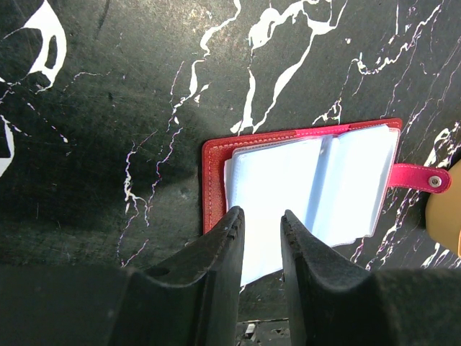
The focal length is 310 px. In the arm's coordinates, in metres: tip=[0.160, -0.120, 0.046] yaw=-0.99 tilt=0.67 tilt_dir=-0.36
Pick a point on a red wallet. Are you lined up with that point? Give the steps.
Red wallet: pixel (416, 176)
Spot straight below the gripper: (236, 189)
Offset right in the image: about 0.162 m
Offset up in the image: about -0.037 m, ignoring height (the point only appears above the landing spot because of the viewpoint)
Image right, in the arm's axes = (cos(yaw), sin(yaw)) = (cos(-0.99), sin(-0.99)) = (0.549, -0.836)
Image up, in the arm's axes = (-sin(yaw), cos(yaw)) = (0.836, 0.549)
Move = offset right * image right + offset up * image up = 0.162 * (0.549, -0.836) + (-0.037) * (0.836, 0.549) = (0.058, -0.156) m
Target = tip + move = (0.160, -0.120) + (0.058, -0.156) = (0.218, -0.276) m
Distance to move = sqrt(0.058^2 + (-0.156)^2) = 0.166 m
Lined up (within 0.02 m)? 0.166 >= 0.02, so no
